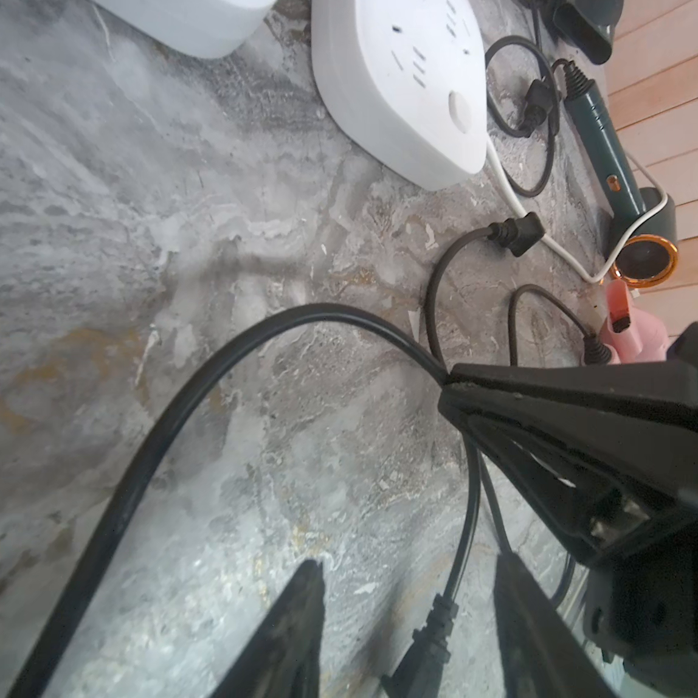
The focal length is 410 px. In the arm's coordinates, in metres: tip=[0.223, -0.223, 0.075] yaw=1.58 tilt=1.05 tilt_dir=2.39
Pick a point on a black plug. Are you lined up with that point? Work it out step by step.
Black plug: pixel (515, 235)
Going straight down, the gripper lands at: (268, 534)
Offset right in the image ≈ 0.154 m
Offset up in the image ≈ 0.148 m
Image right, in the arm's axes = (cos(yaw), sin(yaw)) = (cos(1.58), sin(1.58)) = (-0.009, 1.000)
Image up, in the arm's axes = (-sin(yaw), cos(yaw)) = (-1.000, -0.009)
Move = offset right × image right + offset up × image up = 0.154 × (-0.009, 1.000) + 0.148 × (-1.000, -0.009) = (-0.149, 0.153) m
Goal = tip + move = (0.223, -0.223) + (-0.149, 0.153) = (0.074, -0.070) m
Distance to move = √((-0.149)² + 0.153²) = 0.214 m
Lined up (within 0.02 m)? 0.214 ≥ 0.02, so no
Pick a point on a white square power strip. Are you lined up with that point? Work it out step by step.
White square power strip: pixel (398, 58)
Going straight down, the gripper lands at: (268, 534)
Offset right in the image ≈ 0.022 m
Offset up in the image ≈ 0.165 m
Image right, in the arm's axes = (cos(yaw), sin(yaw)) = (cos(1.58), sin(1.58)) = (-0.009, 1.000)
Image up, in the arm's axes = (-sin(yaw), cos(yaw)) = (-1.000, -0.009)
Move = offset right × image right + offset up × image up = 0.022 × (-0.009, 1.000) + 0.165 × (-1.000, -0.009) = (-0.165, 0.021) m
Goal = tip + move = (0.223, -0.223) + (-0.165, 0.021) = (0.058, -0.202) m
Distance to move = √((-0.165)² + 0.021²) = 0.166 m
Lined up (within 0.02 m)? 0.166 ≥ 0.02, so no
